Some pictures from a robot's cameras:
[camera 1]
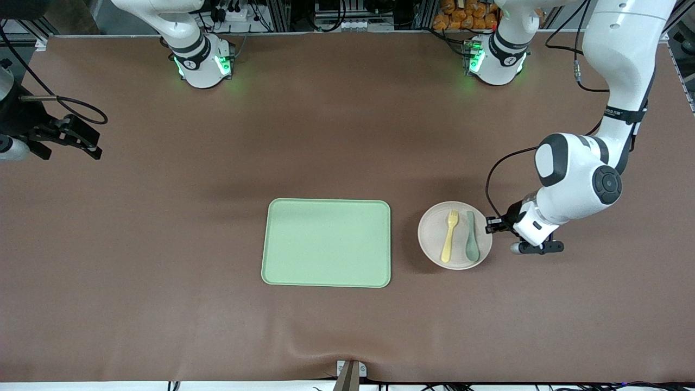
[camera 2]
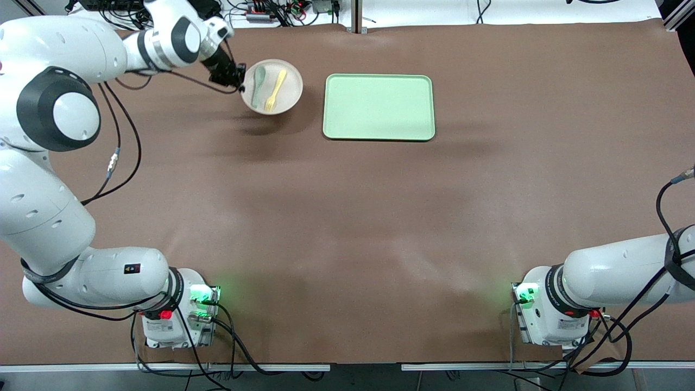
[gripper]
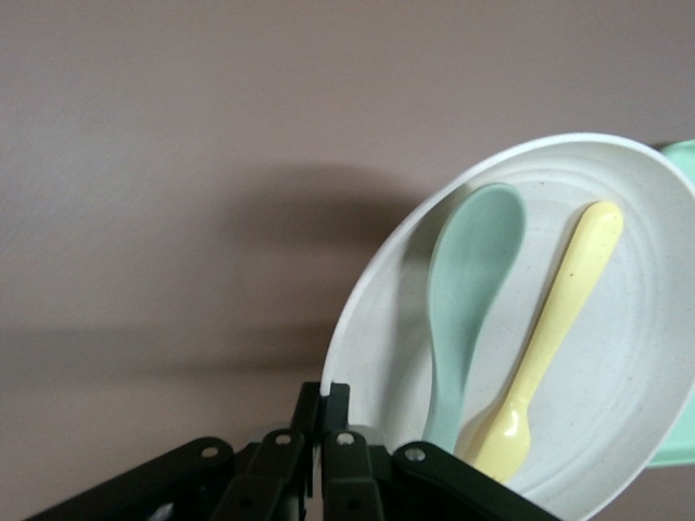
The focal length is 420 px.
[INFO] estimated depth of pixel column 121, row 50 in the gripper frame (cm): 22
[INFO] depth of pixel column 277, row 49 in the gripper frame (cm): 24
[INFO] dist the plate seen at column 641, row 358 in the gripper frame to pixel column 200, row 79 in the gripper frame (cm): 27
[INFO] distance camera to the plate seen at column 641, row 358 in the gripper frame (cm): 20
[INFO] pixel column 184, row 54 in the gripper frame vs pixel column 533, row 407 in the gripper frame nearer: pixel column 533, row 407 in the gripper frame
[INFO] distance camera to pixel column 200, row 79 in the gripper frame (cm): 23
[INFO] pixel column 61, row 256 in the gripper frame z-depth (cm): 23
